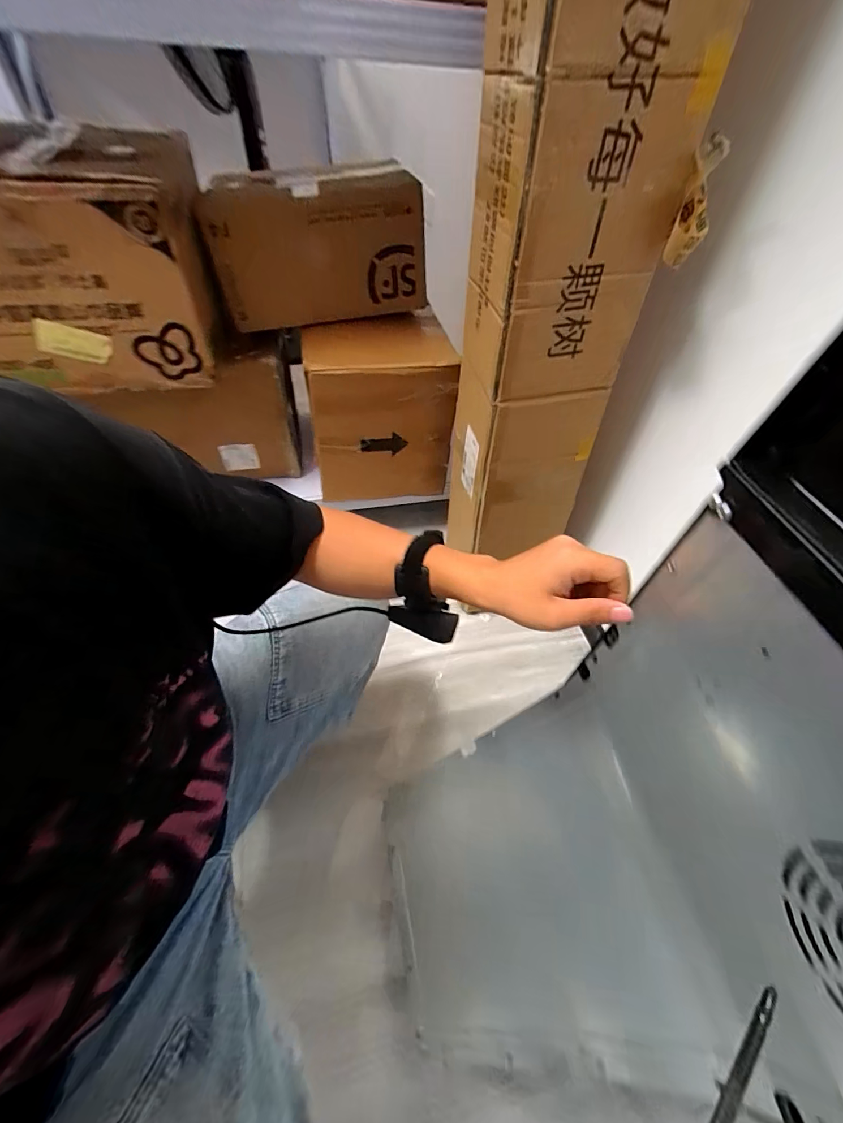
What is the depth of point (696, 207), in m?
0.452
